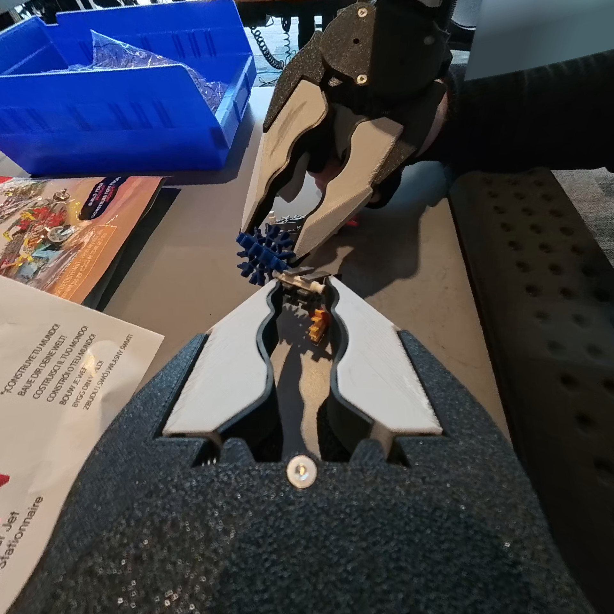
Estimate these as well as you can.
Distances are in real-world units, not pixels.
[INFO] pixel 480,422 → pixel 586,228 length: 257 mm
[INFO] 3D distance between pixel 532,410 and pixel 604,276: 124 mm
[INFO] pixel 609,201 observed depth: 1216 mm
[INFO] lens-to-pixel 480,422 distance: 64 mm
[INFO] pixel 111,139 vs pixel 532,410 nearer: pixel 532,410
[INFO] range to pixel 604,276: 188 mm
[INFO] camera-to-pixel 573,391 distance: 149 mm
